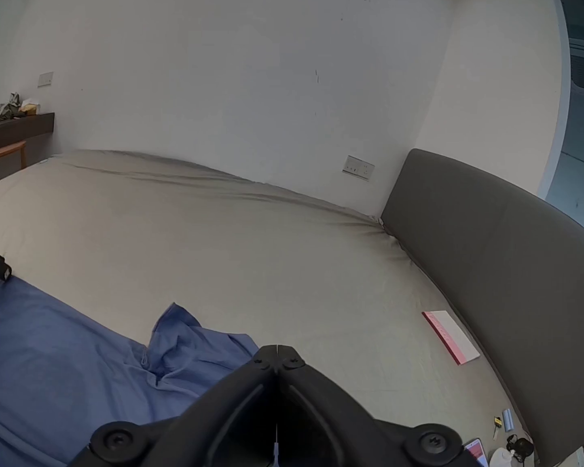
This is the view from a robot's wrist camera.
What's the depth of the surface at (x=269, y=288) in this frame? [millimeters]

Approximately 503 millimetres

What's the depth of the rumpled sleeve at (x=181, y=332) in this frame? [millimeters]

Approximately 306 millimetres

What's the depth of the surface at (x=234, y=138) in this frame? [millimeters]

Approximately 1119 millimetres

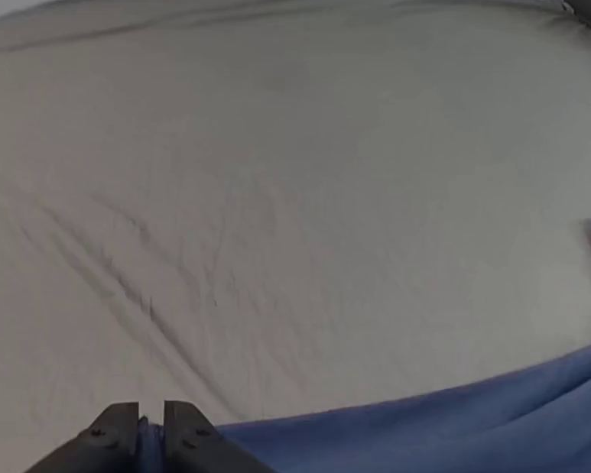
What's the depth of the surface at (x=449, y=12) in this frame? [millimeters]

Approximately 944 millimetres

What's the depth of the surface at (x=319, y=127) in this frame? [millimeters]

Approximately 509 millimetres

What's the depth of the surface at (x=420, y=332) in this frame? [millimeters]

Approximately 320 millimetres

